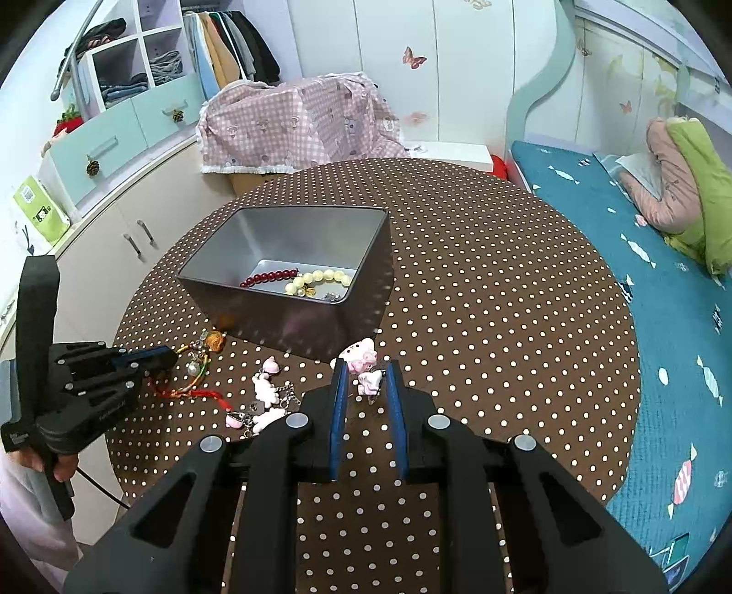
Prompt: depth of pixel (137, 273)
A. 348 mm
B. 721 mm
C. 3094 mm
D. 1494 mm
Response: B

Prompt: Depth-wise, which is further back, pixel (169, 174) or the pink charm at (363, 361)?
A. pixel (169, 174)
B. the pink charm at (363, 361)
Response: A

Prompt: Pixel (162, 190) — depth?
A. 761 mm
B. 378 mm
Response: A

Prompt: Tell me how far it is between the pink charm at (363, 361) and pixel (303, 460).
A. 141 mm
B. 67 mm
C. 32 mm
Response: B

